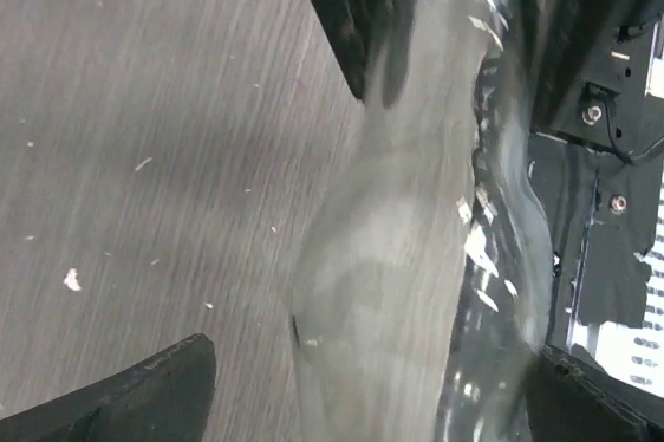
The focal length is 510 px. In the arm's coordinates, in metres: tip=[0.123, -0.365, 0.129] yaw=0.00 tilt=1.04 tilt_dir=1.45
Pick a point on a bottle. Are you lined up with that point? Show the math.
Bottle: at (422, 280)
Spot straight below the gripper: (366, 347)
Offset right in the picture: about 0.001 m
Offset up in the picture: about 0.011 m
Picture right, in the arm's axes = (cos(yaw), sin(yaw)) = (cos(0.00), sin(0.00)) = (1.000, 0.000)
Picture up, in the arm's axes = (-sin(yaw), cos(yaw)) = (0.000, 1.000)
Move = offset right * picture right + offset up * picture up = 0.001 * (1.000, 0.000) + 0.011 * (0.000, 1.000) = (0.001, 0.011) m
Goal = tip + move = (0.123, -0.365) + (0.001, 0.011) = (0.124, -0.354) m
Length of the move = sqrt(0.001^2 + 0.011^2) = 0.011 m
Lined up (within 0.02 m)? 0.011 < 0.02, so yes
